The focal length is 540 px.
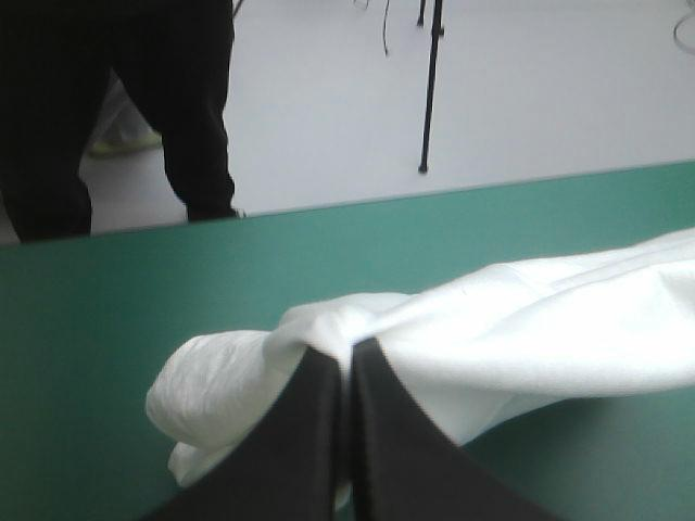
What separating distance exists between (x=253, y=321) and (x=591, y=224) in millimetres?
403

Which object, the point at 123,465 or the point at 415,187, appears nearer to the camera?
the point at 123,465

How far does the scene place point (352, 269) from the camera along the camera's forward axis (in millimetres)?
533

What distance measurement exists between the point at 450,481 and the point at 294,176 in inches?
56.24

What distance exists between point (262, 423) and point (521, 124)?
1.80 metres

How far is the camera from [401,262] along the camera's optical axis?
0.55 metres

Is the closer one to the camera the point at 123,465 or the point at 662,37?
the point at 123,465

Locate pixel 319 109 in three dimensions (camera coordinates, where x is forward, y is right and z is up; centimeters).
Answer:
(163.0, -7.0, 37.9)

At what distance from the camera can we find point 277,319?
0.49 m

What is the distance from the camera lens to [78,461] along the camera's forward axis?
394 mm

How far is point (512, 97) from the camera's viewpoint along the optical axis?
5.915 feet

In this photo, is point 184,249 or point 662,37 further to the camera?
point 662,37

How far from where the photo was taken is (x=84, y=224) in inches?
39.30

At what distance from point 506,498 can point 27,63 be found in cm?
77.6

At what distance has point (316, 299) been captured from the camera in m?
0.51

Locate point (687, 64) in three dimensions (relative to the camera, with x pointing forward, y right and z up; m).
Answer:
(2.117, 1.346, 0.662)

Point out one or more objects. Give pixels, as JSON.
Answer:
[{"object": "T-shirt", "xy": [520, 326]}]

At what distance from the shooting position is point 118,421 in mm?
414
